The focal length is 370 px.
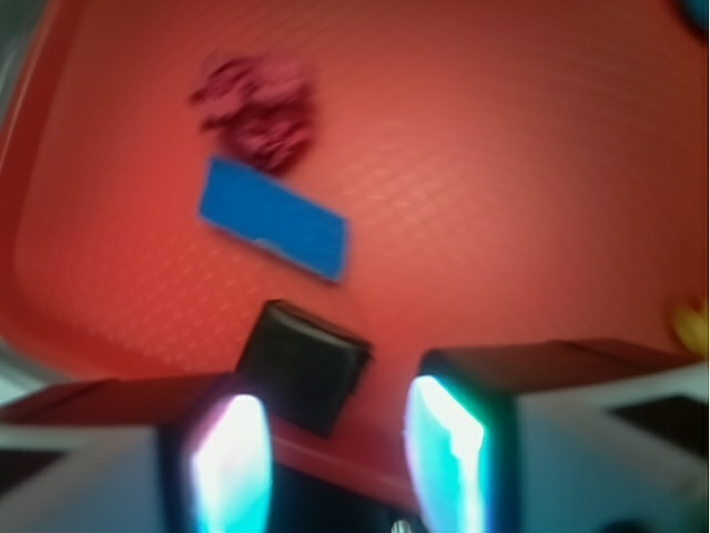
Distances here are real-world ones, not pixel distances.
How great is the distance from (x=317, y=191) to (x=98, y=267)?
115mm

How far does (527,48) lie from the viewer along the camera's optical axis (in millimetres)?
159

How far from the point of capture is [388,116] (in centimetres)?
16.4

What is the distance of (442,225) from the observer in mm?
159

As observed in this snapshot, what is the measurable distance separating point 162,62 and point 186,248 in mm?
98

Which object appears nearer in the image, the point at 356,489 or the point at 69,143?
the point at 356,489

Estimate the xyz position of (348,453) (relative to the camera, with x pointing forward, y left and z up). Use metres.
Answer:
(0.149, -0.005, -0.075)

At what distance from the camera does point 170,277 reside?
17.1cm

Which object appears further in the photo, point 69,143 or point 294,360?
point 69,143

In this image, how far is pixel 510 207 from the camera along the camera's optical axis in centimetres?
15.6

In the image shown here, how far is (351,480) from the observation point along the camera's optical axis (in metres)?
0.143

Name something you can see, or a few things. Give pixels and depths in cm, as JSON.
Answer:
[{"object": "box", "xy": [302, 364], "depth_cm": 14.3}, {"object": "sponge", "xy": [274, 232], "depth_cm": 14.5}]

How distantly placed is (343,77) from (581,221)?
0.408 feet

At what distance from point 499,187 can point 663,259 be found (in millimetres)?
78

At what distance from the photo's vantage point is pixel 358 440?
6.10 inches

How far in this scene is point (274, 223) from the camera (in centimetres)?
14.5

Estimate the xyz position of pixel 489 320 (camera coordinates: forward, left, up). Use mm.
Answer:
(154, -65, -21)
